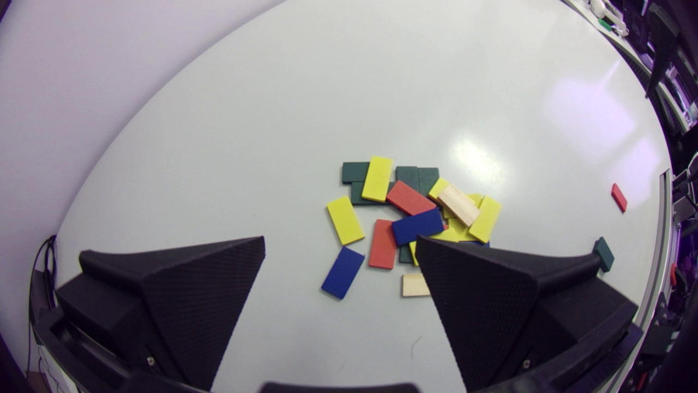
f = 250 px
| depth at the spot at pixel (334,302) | 19.4 cm. |
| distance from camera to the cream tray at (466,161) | Not visible. |
